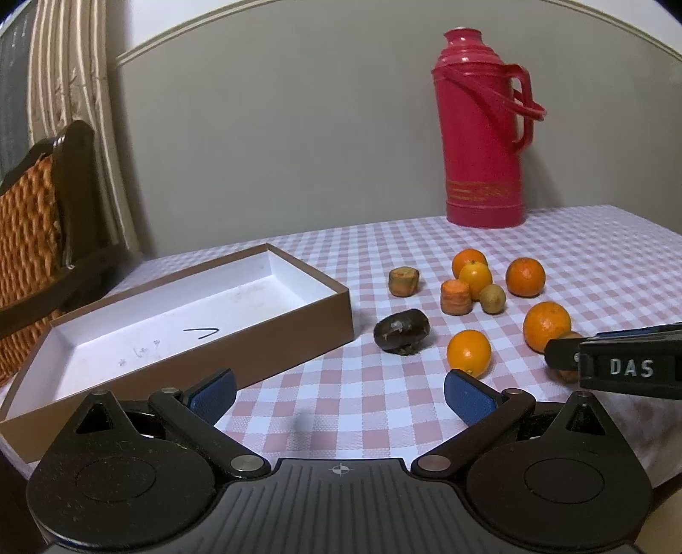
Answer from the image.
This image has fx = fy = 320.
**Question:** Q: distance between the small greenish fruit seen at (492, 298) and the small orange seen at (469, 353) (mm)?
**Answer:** 85

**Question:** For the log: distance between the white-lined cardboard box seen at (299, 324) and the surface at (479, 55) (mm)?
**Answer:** 503

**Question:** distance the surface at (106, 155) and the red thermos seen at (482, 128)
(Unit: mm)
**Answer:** 783

